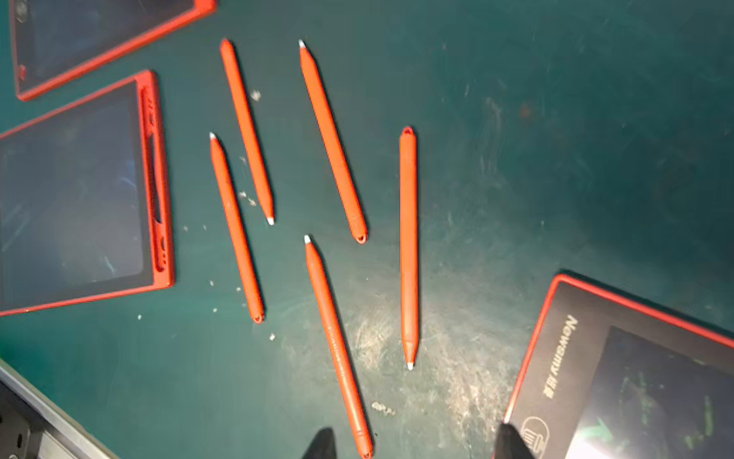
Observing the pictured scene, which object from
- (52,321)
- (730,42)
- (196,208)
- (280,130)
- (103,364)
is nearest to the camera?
(730,42)

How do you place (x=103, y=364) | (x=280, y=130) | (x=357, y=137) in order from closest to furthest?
(x=357, y=137) < (x=280, y=130) < (x=103, y=364)

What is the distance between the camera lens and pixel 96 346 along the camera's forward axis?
0.35 metres

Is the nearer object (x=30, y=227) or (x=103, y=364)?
(x=103, y=364)

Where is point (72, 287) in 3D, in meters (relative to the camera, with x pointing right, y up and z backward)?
(-0.223, -0.041, -0.358)

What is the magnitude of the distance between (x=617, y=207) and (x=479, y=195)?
0.06 m

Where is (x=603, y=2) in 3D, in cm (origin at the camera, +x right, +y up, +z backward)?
(10.8, 9.7, -18.5)

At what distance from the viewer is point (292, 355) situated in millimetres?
265

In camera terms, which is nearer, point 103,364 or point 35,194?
point 103,364

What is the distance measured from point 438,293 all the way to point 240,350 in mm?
136

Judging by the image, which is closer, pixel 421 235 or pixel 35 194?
pixel 421 235

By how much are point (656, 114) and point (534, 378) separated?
4.86 inches

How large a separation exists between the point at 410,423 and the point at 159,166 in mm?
229

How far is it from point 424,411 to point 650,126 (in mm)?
167

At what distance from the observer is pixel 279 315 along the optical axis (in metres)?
0.27

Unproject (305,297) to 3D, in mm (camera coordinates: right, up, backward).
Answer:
(-34, -37, -261)

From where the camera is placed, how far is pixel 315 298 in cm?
25.7

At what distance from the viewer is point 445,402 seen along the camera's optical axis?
22.2 centimetres

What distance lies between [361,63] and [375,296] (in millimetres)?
121

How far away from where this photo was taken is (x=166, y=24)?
312mm

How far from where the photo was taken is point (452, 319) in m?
0.22

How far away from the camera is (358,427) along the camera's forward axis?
242 mm

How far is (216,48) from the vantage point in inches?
11.53
